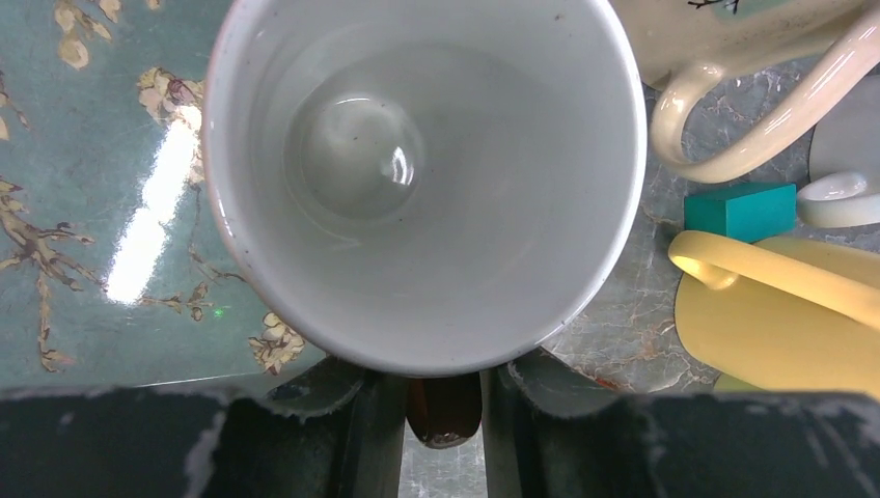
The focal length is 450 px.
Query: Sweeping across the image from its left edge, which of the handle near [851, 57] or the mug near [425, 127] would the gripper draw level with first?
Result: the mug
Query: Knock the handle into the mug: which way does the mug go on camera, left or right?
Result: left
